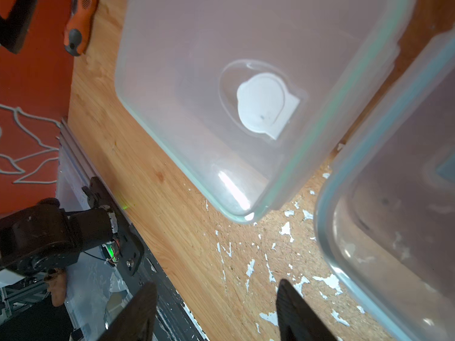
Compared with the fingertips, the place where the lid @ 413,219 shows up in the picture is higher.
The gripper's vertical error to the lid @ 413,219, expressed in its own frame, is 0.5cm up.
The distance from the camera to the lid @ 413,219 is 13.2cm.
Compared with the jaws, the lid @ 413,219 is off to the right.
